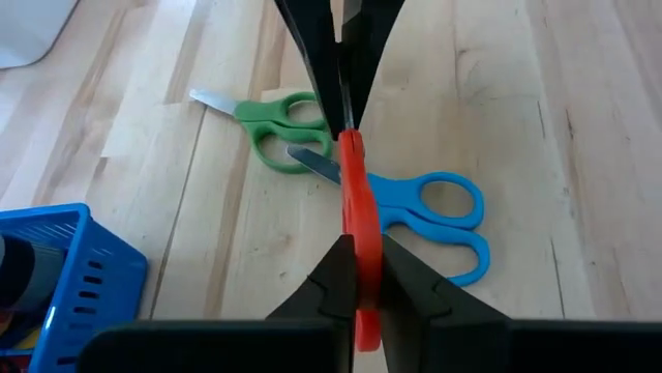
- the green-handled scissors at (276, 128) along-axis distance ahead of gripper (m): 0.119
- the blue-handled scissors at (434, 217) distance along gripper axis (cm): 5.4
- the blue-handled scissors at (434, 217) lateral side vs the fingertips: right
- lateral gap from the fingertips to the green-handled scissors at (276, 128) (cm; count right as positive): -4.7
